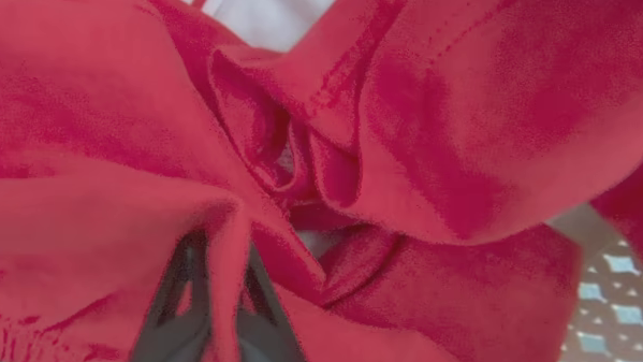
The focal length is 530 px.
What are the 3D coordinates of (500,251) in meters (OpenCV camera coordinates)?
(0.049, 0.020, 0.156)

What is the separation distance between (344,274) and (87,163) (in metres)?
0.075

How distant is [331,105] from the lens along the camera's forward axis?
0.430 ft

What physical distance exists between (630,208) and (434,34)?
6.7cm

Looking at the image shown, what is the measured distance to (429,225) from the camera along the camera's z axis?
13.2 centimetres

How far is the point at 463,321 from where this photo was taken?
0.153 metres

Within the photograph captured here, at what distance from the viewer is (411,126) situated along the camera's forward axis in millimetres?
129

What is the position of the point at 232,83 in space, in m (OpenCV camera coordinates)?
(-0.024, -0.026, 0.140)

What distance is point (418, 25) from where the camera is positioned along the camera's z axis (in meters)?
0.127

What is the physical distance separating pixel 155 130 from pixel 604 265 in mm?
132

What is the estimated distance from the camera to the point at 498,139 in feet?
0.403

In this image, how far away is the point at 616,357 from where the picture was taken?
0.456ft

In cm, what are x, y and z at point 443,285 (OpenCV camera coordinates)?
(3.4, 2.9, 15.4)

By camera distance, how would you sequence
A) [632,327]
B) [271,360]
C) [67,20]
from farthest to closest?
[632,327]
[67,20]
[271,360]

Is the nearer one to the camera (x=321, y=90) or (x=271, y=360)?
(x=271, y=360)

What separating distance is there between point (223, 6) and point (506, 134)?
90 millimetres

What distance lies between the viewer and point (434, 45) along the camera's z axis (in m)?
0.127

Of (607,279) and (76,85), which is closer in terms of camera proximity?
(76,85)

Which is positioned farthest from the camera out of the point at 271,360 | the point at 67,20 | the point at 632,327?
the point at 632,327

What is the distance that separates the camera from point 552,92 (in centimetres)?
11.6

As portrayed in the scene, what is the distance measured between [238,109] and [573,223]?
10.0 cm

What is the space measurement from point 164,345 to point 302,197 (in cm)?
7.6

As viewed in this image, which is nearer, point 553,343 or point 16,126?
point 16,126
